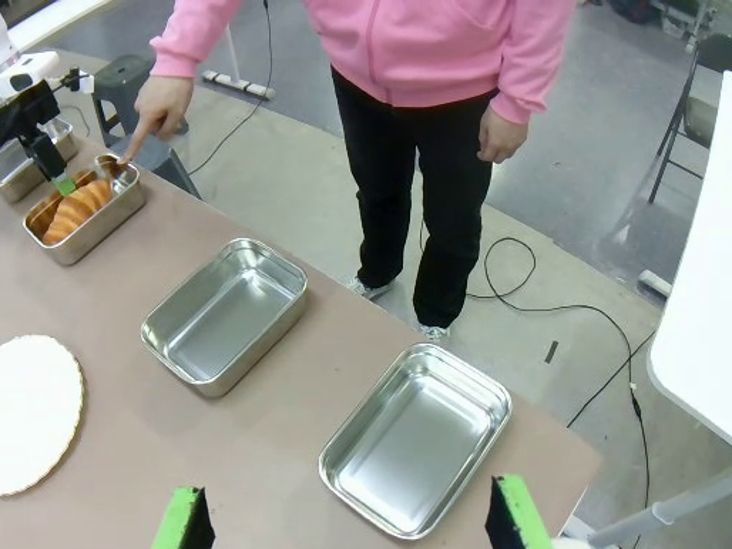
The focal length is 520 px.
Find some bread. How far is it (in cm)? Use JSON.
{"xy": [76, 207], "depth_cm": 71.5}
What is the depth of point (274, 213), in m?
2.018
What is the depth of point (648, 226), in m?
1.800
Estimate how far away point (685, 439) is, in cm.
135.8
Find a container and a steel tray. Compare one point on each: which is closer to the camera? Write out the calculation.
Container: at (127, 200), depth: about 71.4 cm
Steel tray: at (412, 445), depth: about 54.1 cm
Compare the depths: 54.1 < 71.4
Answer: steel tray
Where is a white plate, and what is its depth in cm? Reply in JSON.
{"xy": [16, 414], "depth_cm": 58.6}
